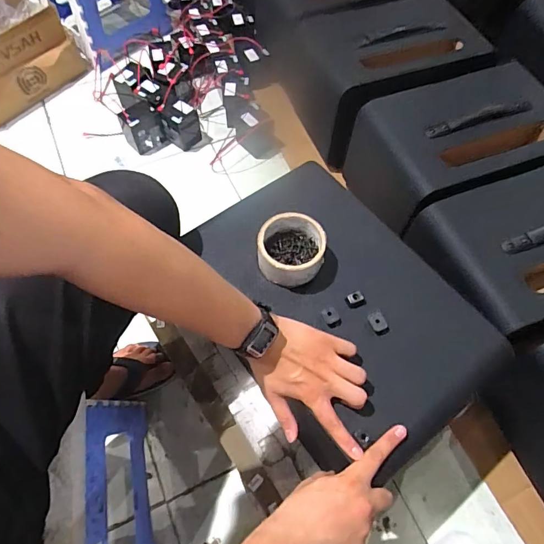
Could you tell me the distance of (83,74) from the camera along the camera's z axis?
50.87 inches

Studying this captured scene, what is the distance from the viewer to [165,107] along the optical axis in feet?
3.55

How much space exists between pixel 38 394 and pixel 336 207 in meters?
0.44

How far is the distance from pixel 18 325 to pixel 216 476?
50.1 cm

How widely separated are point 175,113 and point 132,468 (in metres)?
0.85

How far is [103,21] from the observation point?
56.14 inches

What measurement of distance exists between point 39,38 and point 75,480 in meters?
1.22

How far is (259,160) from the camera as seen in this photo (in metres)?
1.15

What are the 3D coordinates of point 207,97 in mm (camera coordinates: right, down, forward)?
(-196, -528, 1244)

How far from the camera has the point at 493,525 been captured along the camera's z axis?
73.8 cm

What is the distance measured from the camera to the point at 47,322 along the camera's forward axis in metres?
0.44

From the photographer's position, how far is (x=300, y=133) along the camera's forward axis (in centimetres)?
118.2

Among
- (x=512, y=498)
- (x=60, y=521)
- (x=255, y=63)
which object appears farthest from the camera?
(x=255, y=63)

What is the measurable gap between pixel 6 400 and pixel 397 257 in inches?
19.42

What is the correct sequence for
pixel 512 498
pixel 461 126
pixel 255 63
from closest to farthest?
pixel 512 498
pixel 461 126
pixel 255 63

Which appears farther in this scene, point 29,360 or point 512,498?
point 512,498

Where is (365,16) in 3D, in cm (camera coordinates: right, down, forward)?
(24.6, -66.9, 107.7)

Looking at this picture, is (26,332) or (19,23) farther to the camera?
(19,23)

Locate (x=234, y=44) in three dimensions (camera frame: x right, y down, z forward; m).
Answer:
(-0.109, -0.664, 1.199)

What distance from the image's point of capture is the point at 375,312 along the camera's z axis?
53.3 cm

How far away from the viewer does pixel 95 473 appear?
0.59 m

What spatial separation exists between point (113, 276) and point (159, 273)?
34mm

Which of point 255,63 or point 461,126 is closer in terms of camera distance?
point 461,126
